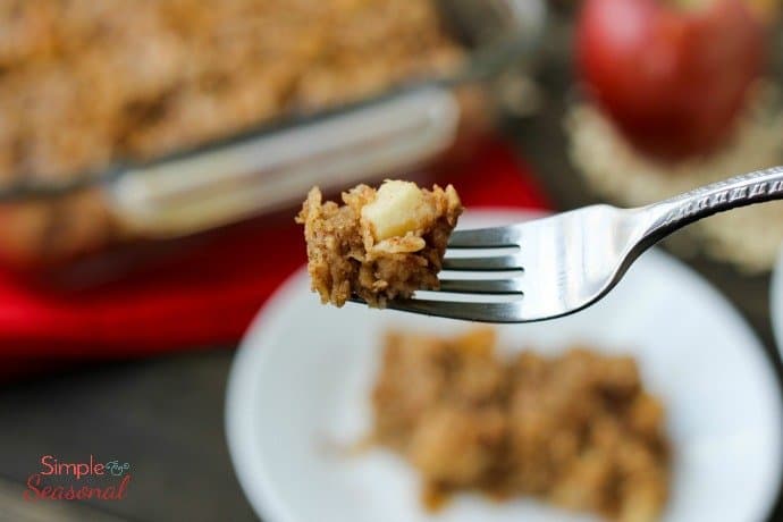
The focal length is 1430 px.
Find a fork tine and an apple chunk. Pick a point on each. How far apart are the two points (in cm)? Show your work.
Fork tine: at (463, 310), depth ~ 33.8 cm
Apple chunk: at (396, 210), depth ~ 32.7 cm
Gap in the image plane ~ 2.8 cm
Depth gap = 33.8 - 32.7 = 1.1 cm
Straight-line distance = sqrt(gap in the image plane**2 + depth gap**2) = sqrt(2.8**2 + 1.1**2) = 3.0 cm
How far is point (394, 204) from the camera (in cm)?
32.7
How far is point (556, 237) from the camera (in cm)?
35.2
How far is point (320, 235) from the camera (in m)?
0.328
